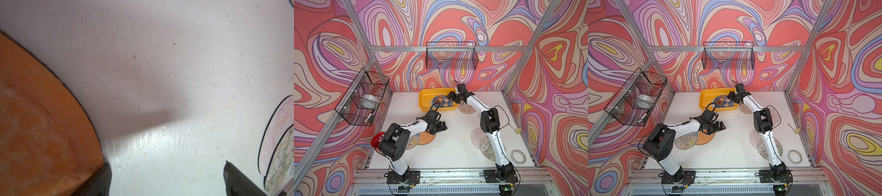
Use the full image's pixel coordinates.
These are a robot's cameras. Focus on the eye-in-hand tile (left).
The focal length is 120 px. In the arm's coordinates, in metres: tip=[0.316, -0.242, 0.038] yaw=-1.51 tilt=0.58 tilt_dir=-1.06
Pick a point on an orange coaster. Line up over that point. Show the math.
Orange coaster: at (36, 116)
Spot straight below the gripper: (152, 153)
Gap right in the picture ≈ -0.070 m
Gap up in the picture ≈ 0.047 m
Picture right, in the arm's axes = (cos(yaw), sin(yaw)) = (cos(-1.51), sin(-1.51)) = (0.061, -0.998)
Picture up, in the arm's axes = (-sin(yaw), cos(yaw)) = (0.998, 0.061)
Move = gap right × picture right + gap up × picture up = -0.070 × (0.061, -0.998) + 0.047 × (0.998, 0.061) = (0.043, 0.073) m
Goal = tip + move = (0.316, -0.242) + (0.043, 0.073) = (0.359, -0.169) m
Distance to move = √(0.043² + 0.073²) = 0.085 m
Lined up before the move (within 0.02 m)? 0.085 ≥ 0.02, so no
